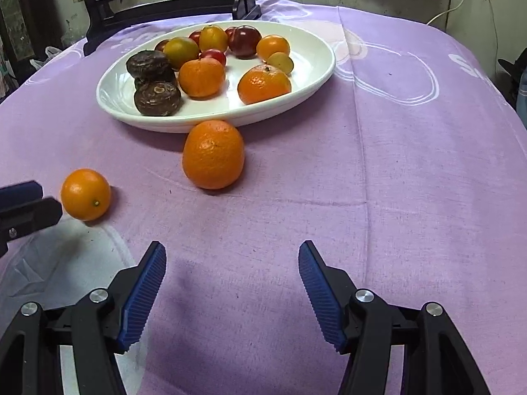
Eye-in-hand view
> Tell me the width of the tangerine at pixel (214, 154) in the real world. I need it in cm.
I'd say 3.8 centimetres.
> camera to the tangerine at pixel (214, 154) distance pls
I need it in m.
Approximately 0.151 metres.
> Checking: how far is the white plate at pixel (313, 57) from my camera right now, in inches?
Roughly 9.7 inches.
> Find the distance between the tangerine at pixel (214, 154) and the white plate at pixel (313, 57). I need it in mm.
Looks like 182 millimetres.
